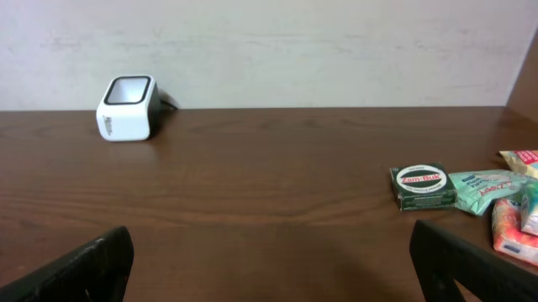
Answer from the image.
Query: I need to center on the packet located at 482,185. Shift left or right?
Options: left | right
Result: right
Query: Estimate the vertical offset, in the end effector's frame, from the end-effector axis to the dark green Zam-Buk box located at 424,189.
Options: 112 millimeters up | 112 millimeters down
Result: 112 millimeters down
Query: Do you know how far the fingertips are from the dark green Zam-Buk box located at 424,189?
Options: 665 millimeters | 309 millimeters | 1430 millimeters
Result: 309 millimeters
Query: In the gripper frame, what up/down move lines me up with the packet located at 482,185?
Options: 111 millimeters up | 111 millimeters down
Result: 111 millimeters down
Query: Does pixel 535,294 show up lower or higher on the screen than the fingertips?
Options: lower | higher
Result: lower
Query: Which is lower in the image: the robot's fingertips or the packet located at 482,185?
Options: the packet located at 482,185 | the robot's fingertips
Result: the robot's fingertips
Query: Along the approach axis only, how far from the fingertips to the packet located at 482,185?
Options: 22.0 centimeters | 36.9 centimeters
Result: 22.0 centimeters
